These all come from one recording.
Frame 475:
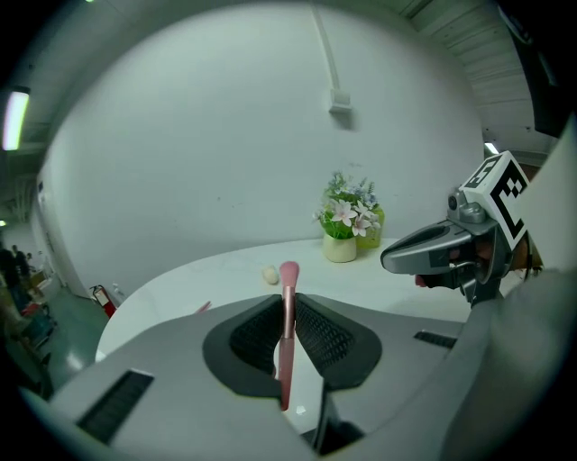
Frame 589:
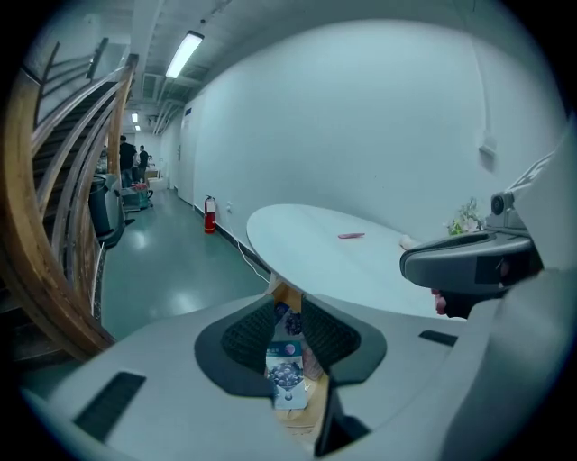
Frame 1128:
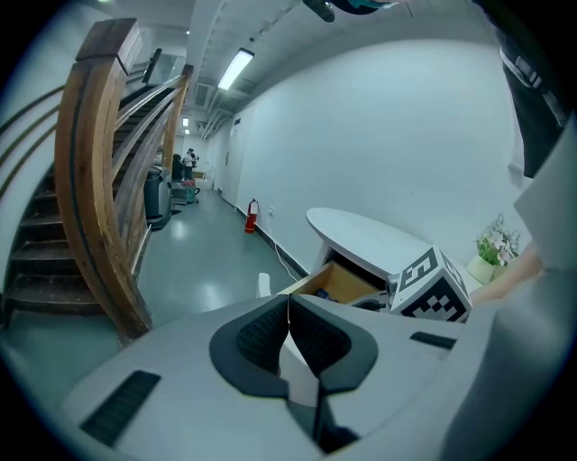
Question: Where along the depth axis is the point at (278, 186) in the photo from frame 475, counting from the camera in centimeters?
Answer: It's roughly 54.1 centimetres from the lens.

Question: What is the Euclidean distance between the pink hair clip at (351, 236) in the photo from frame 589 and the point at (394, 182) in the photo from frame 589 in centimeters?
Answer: Around 45.3 centimetres, point to point.

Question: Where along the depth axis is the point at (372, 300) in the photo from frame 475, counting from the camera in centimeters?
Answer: Depth: 26.2 centimetres.

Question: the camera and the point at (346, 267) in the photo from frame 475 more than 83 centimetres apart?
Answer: No

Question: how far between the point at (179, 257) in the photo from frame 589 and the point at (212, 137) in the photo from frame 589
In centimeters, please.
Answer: Around 154.6 centimetres, point to point.

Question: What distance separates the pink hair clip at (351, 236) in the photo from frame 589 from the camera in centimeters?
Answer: Maybe 38.1 centimetres.

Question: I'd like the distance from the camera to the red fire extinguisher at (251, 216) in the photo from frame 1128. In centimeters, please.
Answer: Looks like 184.1 centimetres.

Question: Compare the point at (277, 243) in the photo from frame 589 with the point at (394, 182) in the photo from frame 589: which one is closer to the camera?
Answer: Going with the point at (277, 243) in the photo from frame 589.

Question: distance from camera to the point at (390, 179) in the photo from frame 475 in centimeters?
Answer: I'd say 55.7 centimetres.

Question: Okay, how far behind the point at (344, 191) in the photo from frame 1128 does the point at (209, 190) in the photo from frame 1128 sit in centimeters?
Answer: Estimated 315.8 centimetres.

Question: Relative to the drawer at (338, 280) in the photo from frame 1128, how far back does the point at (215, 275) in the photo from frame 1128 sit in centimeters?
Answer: Approximately 64.2 centimetres.

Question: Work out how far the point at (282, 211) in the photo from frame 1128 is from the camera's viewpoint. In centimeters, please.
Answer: Maybe 151.4 centimetres.

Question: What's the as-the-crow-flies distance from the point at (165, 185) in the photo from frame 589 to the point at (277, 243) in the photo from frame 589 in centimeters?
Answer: Best guess: 524.6 centimetres.

